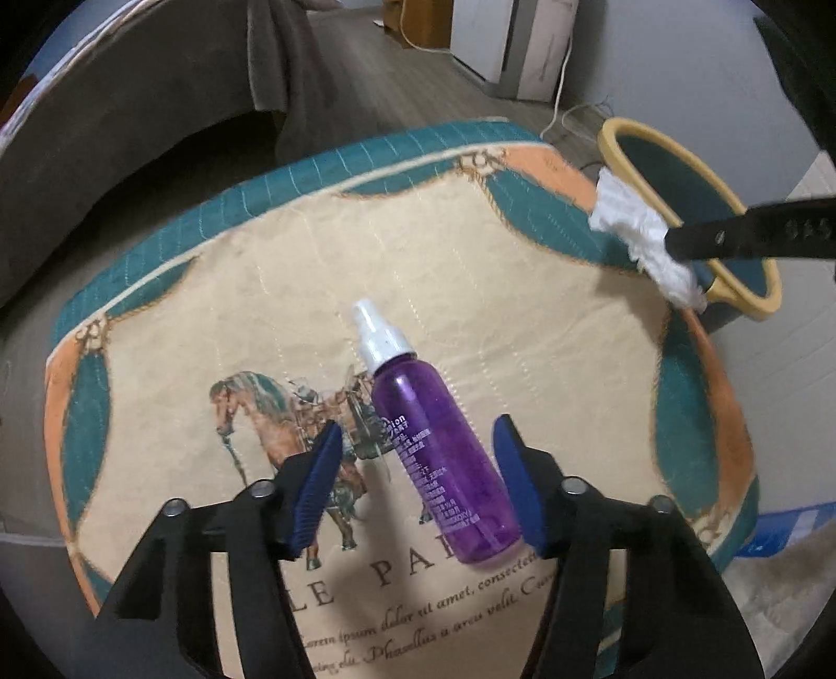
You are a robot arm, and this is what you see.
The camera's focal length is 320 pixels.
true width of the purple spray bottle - 3.1 cm
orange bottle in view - no
